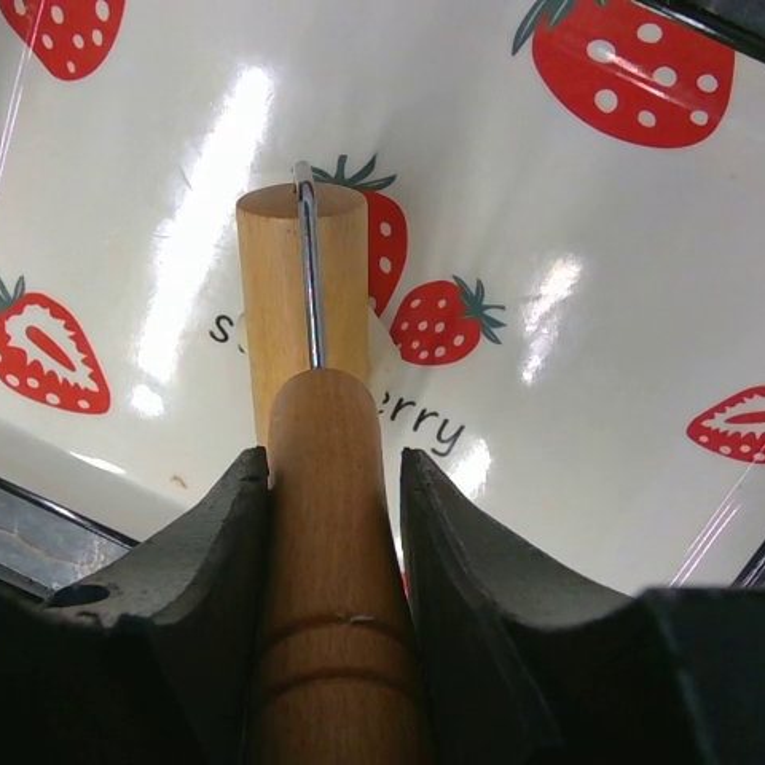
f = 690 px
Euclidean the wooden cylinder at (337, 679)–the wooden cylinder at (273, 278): 13 cm
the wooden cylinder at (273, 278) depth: 20 cm
